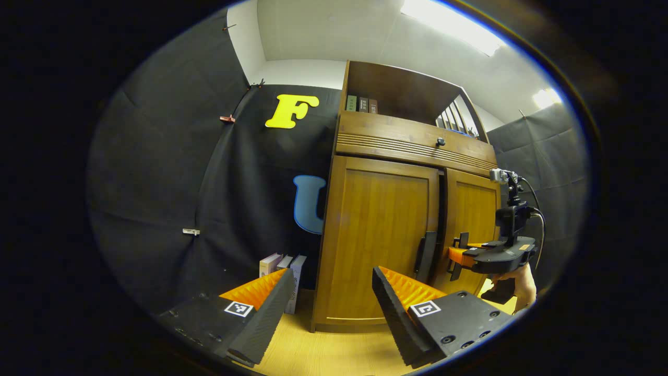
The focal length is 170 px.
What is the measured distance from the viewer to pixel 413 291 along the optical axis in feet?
0.288

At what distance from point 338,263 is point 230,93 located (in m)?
1.140

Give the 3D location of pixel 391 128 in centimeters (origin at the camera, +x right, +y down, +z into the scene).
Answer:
(16.4, -19.5, 41.2)

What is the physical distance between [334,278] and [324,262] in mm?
52

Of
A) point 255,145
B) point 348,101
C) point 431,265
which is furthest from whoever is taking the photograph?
point 255,145

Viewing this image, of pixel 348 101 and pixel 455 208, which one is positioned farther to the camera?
pixel 348 101

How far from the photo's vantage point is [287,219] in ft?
2.588

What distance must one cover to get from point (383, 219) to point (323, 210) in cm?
47.6

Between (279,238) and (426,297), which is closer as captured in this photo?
(426,297)

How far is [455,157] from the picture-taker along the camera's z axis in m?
0.383

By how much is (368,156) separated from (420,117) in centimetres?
79.8

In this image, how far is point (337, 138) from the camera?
404mm

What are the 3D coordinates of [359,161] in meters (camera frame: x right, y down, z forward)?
(0.067, -0.080, 0.390)

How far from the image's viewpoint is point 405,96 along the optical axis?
71.5cm

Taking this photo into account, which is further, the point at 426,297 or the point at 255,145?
the point at 255,145

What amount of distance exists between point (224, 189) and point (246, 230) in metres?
0.261

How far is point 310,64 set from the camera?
108.4cm

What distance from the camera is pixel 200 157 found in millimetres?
627

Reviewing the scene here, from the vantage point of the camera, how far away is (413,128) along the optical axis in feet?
1.350

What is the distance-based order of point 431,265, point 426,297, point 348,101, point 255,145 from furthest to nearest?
point 255,145 → point 348,101 → point 431,265 → point 426,297

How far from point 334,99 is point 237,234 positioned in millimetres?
1099

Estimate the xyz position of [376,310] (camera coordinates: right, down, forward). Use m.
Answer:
(0.119, 0.367, 0.326)

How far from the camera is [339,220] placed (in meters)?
0.362
